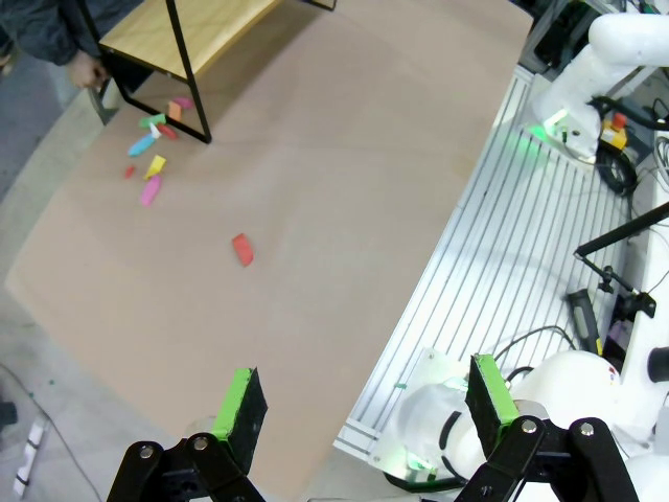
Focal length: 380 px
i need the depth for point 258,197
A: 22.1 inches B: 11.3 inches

A

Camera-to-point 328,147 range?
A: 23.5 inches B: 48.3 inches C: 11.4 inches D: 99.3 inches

A

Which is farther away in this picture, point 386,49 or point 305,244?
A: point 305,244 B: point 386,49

B

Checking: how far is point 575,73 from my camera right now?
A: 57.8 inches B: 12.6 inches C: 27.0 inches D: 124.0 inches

C

